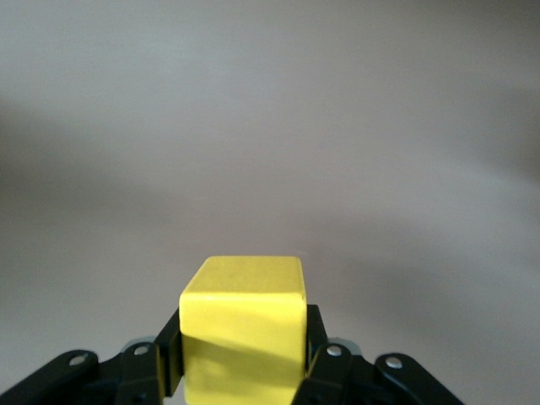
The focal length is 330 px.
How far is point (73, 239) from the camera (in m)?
0.459
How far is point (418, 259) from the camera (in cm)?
41.6
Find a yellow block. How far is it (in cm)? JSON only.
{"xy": [242, 304], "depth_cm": 13.4}
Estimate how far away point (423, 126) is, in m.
0.385
